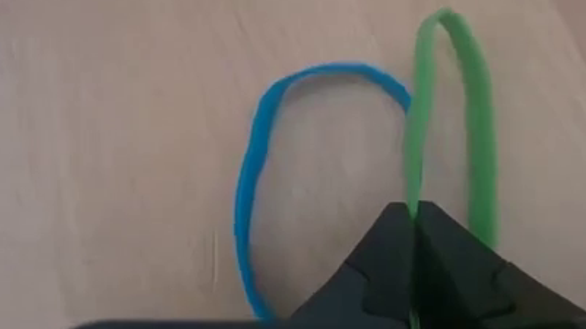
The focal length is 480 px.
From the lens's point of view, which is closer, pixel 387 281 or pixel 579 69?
pixel 387 281

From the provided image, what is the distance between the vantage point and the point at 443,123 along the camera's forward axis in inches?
4.48

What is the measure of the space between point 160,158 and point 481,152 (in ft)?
0.261

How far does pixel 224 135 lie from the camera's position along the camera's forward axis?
12.3 centimetres

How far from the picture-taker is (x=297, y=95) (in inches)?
4.78

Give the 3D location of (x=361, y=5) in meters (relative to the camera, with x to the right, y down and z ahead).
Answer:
(0.018, -0.042, 0.123)

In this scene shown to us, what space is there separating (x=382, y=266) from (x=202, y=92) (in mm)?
71

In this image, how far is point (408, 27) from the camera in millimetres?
119

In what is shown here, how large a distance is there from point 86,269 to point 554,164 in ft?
0.381

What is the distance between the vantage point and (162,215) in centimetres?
12.2

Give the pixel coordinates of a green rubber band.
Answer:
(462, 87)

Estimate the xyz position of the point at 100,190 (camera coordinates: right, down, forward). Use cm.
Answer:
(-4.7, 0.6, 12.6)

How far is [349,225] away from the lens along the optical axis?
0.372 feet

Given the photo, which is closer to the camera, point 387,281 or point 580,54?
point 387,281

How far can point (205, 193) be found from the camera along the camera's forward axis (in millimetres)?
121

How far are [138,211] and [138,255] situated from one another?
11mm

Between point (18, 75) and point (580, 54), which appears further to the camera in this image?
point (18, 75)

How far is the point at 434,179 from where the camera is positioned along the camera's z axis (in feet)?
0.367
